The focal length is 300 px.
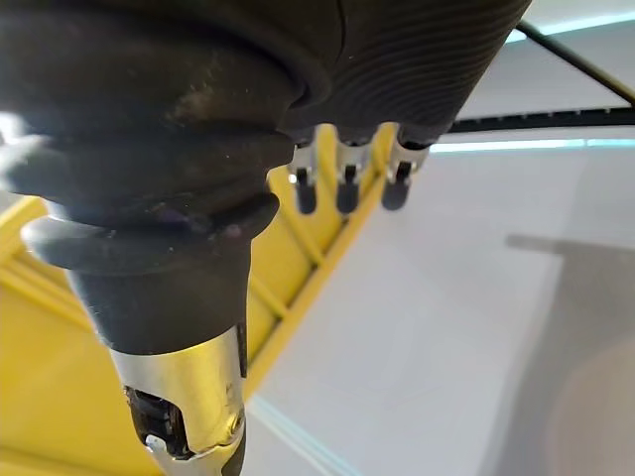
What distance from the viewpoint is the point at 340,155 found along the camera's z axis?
163 millimetres

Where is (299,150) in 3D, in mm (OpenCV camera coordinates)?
(-5, -51, 154)

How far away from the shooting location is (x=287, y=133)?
0.132 m

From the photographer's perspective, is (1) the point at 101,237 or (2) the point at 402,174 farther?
(2) the point at 402,174

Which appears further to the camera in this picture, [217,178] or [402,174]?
[402,174]

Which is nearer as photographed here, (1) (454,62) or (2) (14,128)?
(2) (14,128)

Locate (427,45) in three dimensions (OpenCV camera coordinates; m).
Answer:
(0.029, -0.051, 0.075)

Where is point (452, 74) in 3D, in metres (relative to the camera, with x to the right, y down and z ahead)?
(0.042, -0.051, 0.087)

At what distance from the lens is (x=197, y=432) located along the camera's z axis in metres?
0.074

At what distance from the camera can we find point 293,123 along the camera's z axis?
11.9cm

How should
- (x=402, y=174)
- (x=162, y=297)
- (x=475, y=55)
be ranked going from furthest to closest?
(x=402, y=174), (x=475, y=55), (x=162, y=297)

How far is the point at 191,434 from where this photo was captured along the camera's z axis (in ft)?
0.242

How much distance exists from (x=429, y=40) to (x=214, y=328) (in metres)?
0.085

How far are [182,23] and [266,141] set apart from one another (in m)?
0.026

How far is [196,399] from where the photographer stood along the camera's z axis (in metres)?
0.072

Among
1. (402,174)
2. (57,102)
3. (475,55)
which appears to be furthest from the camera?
(402,174)

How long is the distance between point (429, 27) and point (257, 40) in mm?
43

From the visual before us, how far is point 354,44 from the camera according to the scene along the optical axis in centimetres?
7.3

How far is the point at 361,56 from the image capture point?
78 mm

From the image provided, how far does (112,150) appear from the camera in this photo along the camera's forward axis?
4.2cm

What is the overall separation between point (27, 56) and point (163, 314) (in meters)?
0.045

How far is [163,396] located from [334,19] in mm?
90
